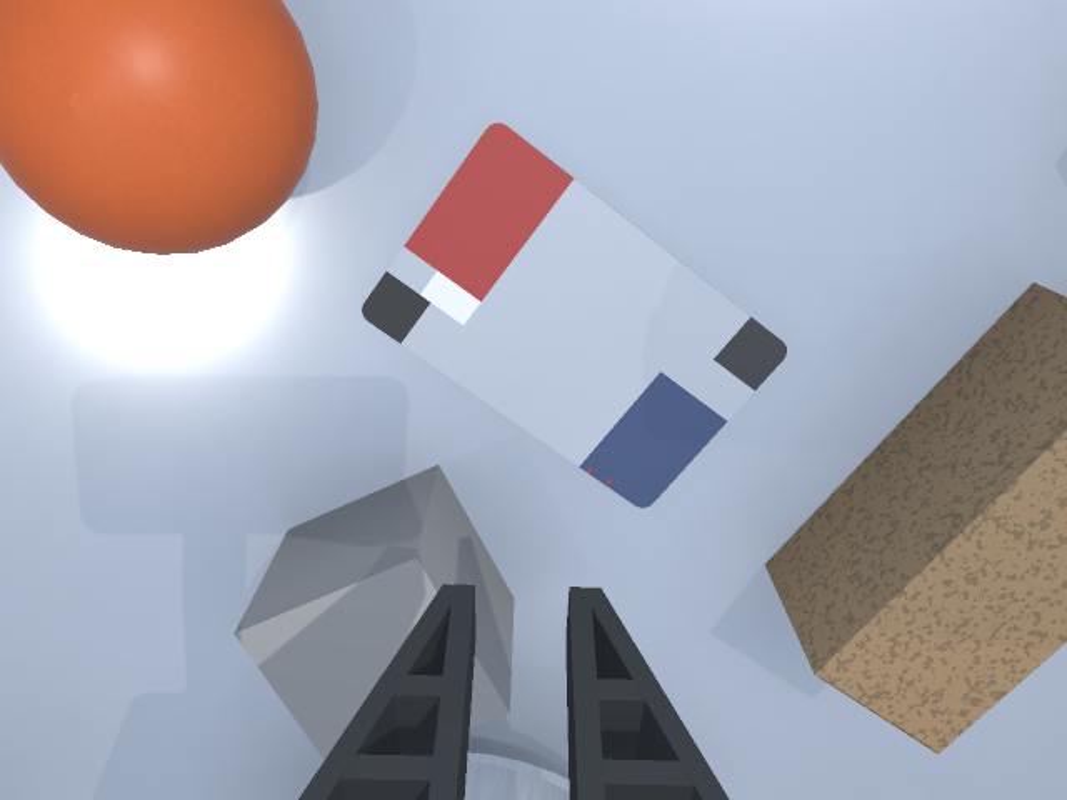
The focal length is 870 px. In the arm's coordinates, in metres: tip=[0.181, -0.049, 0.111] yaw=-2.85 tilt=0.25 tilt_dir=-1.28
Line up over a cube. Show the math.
Cube: at (372, 600)
Spot straight below the gripper: (526, 404)
Offset right in the picture: about -0.030 m
Offset up in the picture: about -0.027 m
Picture right, in the arm's axes = (cos(yaw), sin(yaw)) = (cos(-2.85), sin(-2.85)) = (-0.958, -0.287)
Picture up, in the arm's axes = (-sin(yaw), cos(yaw)) = (0.287, -0.958)
Move = offset right * picture right + offset up * picture up = -0.030 * (-0.958, -0.287) + (-0.027) * (0.287, -0.958) = (0.021, 0.034) m
Target = tip + move = (0.181, -0.049) + (0.021, 0.034) = (0.202, -0.015) m
Distance to move = sqrt(0.021^2 + 0.034^2) = 0.040 m
Lined up to begin with (within 0.02 m)? 0.040 >= 0.02, so no
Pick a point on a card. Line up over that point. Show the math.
Card: at (571, 320)
Spot straight below the gripper: (526, 404)
Offset right in the picture: about 0.010 m
Offset up in the picture: about 0.022 m
Picture right, in the arm's axes = (cos(yaw), sin(yaw)) = (cos(-2.85), sin(-2.85)) = (-0.958, -0.287)
Picture up, in the arm's axes = (-sin(yaw), cos(yaw)) = (0.287, -0.958)
Move = offset right * picture right + offset up * picture up = 0.010 * (-0.958, -0.287) + 0.022 * (0.287, -0.958) = (-0.003, -0.024) m
Target = tip + move = (0.181, -0.049) + (-0.003, -0.024) = (0.178, -0.073) m
Distance to move = sqrt((-0.003)^2 + (-0.024)^2) = 0.024 m
Lined up to begin with (within 0.02 m)? 0.024 >= 0.02, so no
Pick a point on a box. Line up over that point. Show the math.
Box: at (947, 540)
Spot straight below the gripper: (526, 404)
Offset right in the picture: about 0.085 m
Offset up in the picture: about -0.010 m
Picture right, in the arm's axes = (cos(yaw), sin(yaw)) = (cos(-2.85), sin(-2.85)) = (-0.958, -0.287)
Picture up, in the arm's axes = (-sin(yaw), cos(yaw)) = (0.287, -0.958)
Move = offset right * picture right + offset up * picture up = 0.085 * (-0.958, -0.287) + (-0.010) * (0.287, -0.958) = (-0.084, -0.015) m
Target = tip + move = (0.181, -0.049) + (-0.084, -0.015) = (0.097, -0.064) m
Distance to move = sqrt((-0.084)^2 + (-0.015)^2) = 0.085 m
Lined up to begin with (within 0.02 m)? 0.085 >= 0.02, so no
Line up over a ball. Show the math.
Ball: at (155, 115)
Spot straight below the gripper: (526, 404)
Offset right in the picture: about -0.058 m
Offset up in the picture: about 0.068 m
Picture right, in the arm's axes = (cos(yaw), sin(yaw)) = (cos(-2.85), sin(-2.85)) = (-0.958, -0.287)
Picture up, in the arm's axes = (-sin(yaw), cos(yaw)) = (0.287, -0.958)
Move = offset right * picture right + offset up * picture up = -0.058 * (-0.958, -0.287) + 0.068 * (0.287, -0.958) = (0.075, -0.048) m
Target = tip + move = (0.181, -0.049) + (0.075, -0.048) = (0.256, -0.097) m
Distance to move = sqrt(0.075^2 + (-0.048)^2) = 0.089 m
Lined up to begin with (within 0.02 m)? 0.089 >= 0.02, so no
